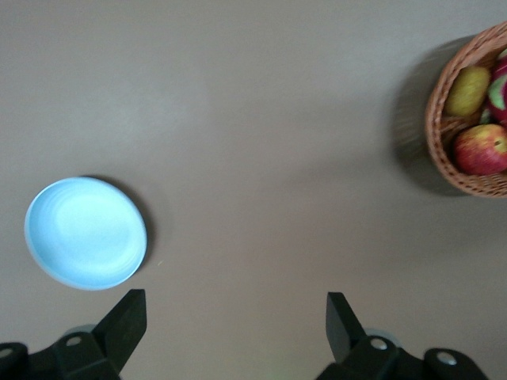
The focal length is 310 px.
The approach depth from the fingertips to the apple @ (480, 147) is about 0.266 m.
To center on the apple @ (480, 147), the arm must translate right.
